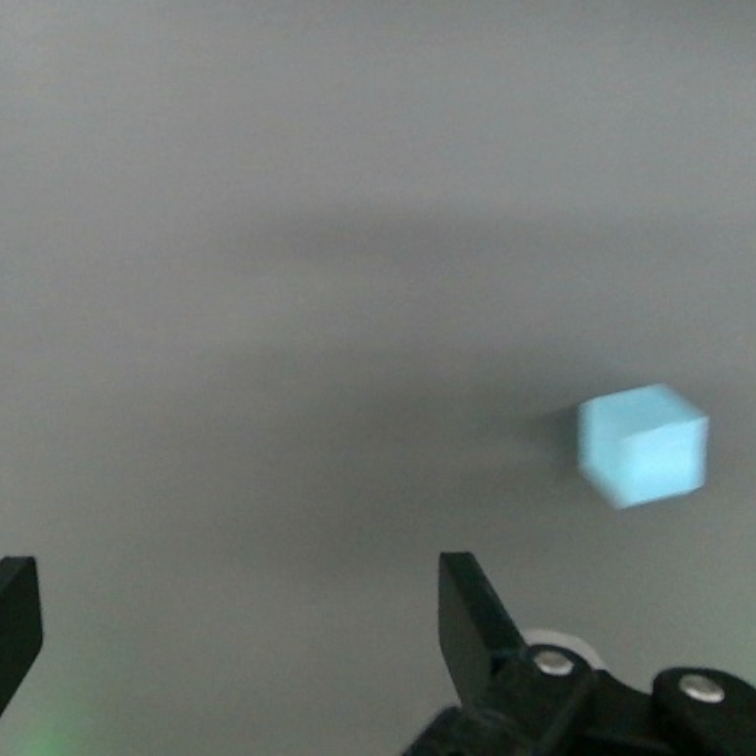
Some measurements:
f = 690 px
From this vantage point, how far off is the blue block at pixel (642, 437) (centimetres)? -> Close to 49.6 cm.
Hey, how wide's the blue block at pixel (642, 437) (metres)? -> Best guess: 0.093 m.
